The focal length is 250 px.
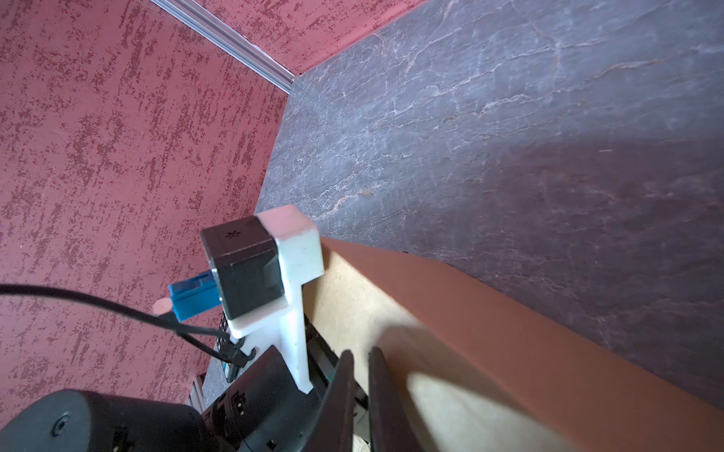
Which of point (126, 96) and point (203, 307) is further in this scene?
point (126, 96)

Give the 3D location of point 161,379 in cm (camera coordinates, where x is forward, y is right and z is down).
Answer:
(57.3, -44.2, 33.9)

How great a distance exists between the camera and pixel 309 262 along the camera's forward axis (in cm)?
11.9

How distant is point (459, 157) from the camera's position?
0.819 ft

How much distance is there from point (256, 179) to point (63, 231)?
0.352 m

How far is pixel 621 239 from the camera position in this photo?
15.7 centimetres

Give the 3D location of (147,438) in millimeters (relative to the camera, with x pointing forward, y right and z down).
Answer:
(107, -89, 86)

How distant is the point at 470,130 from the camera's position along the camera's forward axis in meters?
0.248

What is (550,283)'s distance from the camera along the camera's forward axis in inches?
6.95

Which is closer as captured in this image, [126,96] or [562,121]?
[562,121]

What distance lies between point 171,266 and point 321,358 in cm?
56.6

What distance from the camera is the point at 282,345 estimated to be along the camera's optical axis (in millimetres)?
140

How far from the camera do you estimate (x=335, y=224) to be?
14.41 inches

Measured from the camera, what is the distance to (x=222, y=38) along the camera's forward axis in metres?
0.556

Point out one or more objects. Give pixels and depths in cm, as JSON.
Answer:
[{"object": "sheet", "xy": [470, 391], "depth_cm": 6.8}]

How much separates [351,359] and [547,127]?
221mm

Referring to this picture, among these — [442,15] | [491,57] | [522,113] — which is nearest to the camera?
[522,113]

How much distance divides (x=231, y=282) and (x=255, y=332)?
4.0 centimetres
